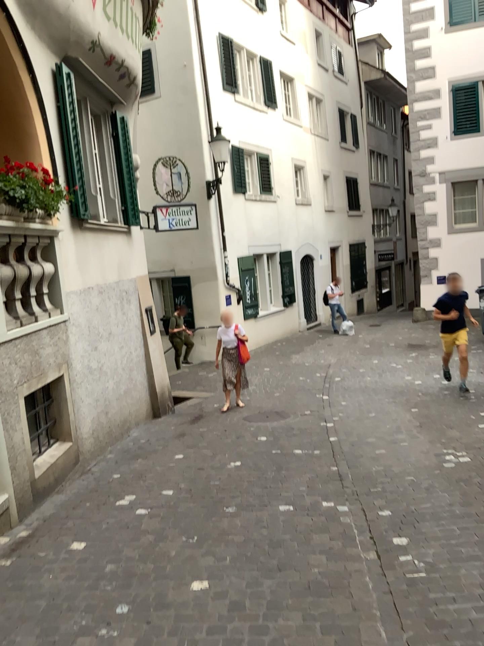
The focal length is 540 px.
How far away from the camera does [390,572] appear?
10.1ft

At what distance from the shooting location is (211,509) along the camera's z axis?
4.20 meters

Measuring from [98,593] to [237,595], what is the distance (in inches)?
30.7

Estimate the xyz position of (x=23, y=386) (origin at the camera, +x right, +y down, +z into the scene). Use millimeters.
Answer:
(-1808, 533, 4430)

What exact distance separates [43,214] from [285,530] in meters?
3.23

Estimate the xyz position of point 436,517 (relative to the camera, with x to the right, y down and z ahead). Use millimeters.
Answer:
(1352, 1373, 3779)

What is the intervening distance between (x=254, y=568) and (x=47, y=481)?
2421mm

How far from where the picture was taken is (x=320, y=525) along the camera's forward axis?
12.5 ft

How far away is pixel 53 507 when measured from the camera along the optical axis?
4367 mm

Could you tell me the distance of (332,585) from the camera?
2990 millimetres

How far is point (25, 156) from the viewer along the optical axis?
4.98m

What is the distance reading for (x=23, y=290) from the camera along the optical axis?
4586mm

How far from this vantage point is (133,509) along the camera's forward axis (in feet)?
13.9

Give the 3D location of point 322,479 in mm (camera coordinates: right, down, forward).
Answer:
(703, 1395, 4758)

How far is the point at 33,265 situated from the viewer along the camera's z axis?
470 cm
